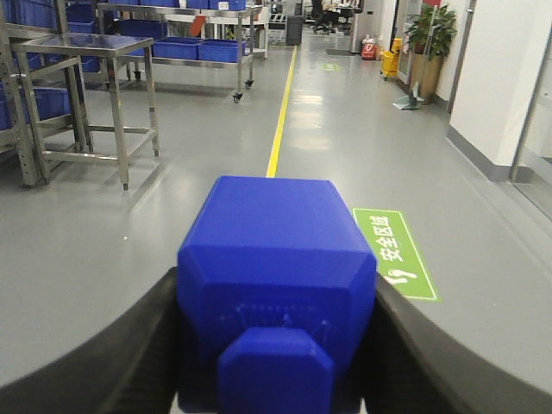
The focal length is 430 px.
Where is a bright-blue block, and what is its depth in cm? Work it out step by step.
Position in the image: (274, 254)
Opposite edges: (179, 265), (375, 281)
Span in the image = sqrt((375 - 179)^2 + (281 - 265)^2) = 197 px
Physical span: about 4.5 cm
Depth = focal length * physical span / span in the image = 430 * 4.5 / 197 = 9.8 cm
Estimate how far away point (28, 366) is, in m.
1.306
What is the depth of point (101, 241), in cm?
195.0
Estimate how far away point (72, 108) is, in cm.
282.8
